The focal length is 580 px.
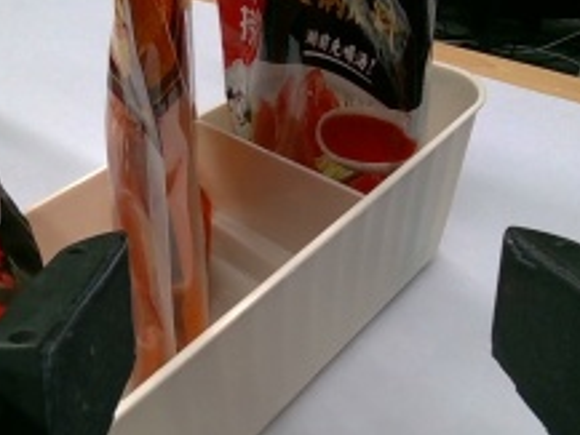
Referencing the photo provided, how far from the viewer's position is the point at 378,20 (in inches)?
8.08

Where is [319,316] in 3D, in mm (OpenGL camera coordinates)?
(10, -35, -207)

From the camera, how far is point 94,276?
0.264 feet

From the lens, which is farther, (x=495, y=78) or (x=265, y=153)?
(x=495, y=78)

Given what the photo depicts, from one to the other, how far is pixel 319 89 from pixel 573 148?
20.9 cm

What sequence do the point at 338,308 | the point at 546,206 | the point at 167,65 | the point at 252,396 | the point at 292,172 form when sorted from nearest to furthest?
1. the point at 167,65
2. the point at 252,396
3. the point at 338,308
4. the point at 292,172
5. the point at 546,206

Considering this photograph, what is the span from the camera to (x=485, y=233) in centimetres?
31.6

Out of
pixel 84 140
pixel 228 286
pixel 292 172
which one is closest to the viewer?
pixel 292 172

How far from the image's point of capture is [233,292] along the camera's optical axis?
286 mm

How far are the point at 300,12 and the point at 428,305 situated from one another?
0.146 metres

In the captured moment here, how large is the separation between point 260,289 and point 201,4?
0.489 meters

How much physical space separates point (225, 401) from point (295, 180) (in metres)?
0.115

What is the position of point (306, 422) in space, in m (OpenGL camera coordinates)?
(0.006, -0.083, -0.232)

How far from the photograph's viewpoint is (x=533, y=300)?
3.46 inches

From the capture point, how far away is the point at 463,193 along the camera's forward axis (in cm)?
34.2

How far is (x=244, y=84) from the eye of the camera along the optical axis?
0.966ft

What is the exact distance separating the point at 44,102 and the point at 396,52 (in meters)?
0.332

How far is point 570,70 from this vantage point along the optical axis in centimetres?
177.2

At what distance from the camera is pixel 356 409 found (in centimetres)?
23.6

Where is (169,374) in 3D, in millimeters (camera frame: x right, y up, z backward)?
(-30, -39, -143)

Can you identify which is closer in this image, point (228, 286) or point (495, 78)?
point (228, 286)

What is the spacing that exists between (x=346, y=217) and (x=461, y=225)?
0.507ft

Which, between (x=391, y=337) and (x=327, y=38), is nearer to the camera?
(x=327, y=38)
